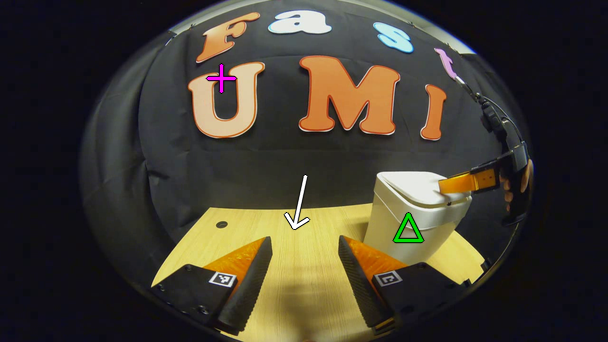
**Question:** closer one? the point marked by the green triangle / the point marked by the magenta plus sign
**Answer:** The point marked by the green triangle.

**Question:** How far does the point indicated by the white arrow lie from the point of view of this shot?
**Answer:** 21.6 inches.

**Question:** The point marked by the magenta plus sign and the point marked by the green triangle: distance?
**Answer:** 27.4 inches.

